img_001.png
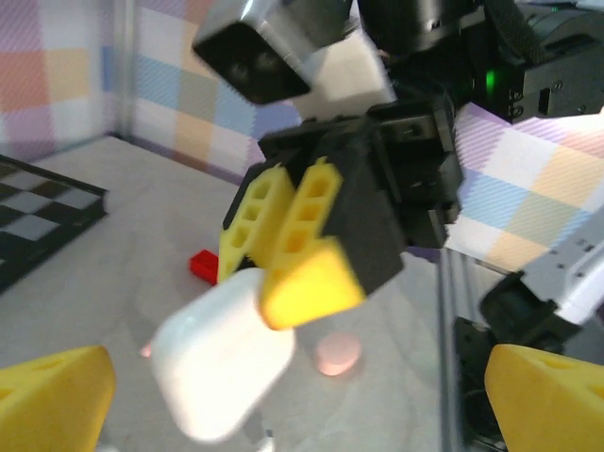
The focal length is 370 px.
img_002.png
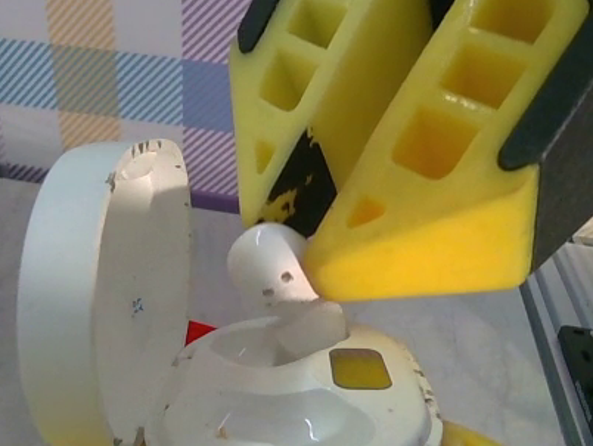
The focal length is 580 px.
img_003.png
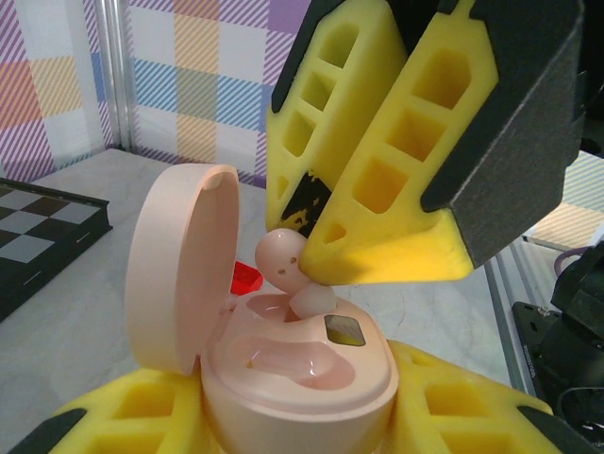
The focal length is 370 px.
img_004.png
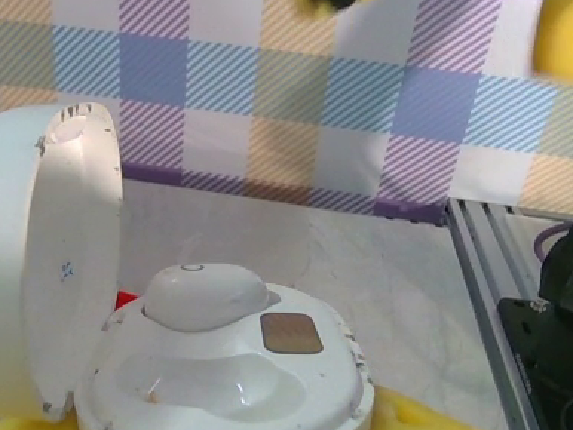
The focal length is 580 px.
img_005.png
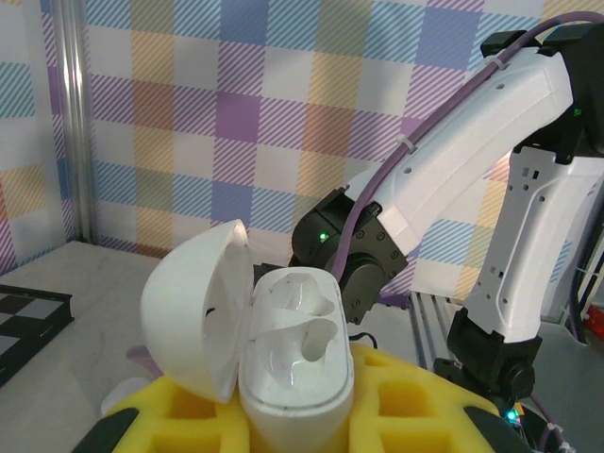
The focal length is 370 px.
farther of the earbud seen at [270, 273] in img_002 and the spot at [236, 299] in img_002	the spot at [236, 299] in img_002
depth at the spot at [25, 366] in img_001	78 mm
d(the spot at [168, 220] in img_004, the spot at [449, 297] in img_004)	305 mm
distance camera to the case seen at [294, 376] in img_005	60 mm
